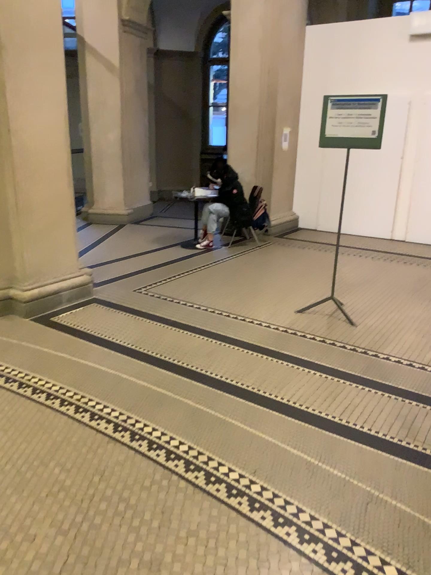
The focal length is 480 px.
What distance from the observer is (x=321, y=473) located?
7.30ft

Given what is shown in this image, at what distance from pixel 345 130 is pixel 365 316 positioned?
1.59 meters

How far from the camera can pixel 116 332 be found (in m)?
3.73

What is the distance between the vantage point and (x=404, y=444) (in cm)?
245

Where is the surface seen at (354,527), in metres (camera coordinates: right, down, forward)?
(0.56, 0.99, 1.92)

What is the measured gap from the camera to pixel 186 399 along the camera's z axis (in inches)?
111

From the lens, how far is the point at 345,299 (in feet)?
15.2

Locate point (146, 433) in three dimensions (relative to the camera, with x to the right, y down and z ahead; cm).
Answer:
(-36, 80, 249)

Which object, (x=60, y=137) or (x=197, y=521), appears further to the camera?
(x=60, y=137)

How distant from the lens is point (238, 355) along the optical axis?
11.2 ft

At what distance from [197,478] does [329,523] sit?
1.97ft

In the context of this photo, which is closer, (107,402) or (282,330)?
(107,402)

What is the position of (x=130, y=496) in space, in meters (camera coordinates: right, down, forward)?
(-0.36, 0.93, 2.06)

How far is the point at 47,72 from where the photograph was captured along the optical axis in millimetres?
3787

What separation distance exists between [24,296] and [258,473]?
2735 mm

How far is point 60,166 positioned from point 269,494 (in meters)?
3.18

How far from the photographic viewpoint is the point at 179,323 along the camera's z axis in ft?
12.9

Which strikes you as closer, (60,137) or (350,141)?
(350,141)

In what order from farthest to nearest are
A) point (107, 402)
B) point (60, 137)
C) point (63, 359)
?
point (60, 137) > point (63, 359) > point (107, 402)

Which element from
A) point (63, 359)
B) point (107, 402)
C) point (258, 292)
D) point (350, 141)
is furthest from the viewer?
point (258, 292)

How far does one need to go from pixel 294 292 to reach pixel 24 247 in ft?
8.33

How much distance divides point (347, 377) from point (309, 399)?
16.3 inches

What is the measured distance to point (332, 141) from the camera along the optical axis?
386 cm
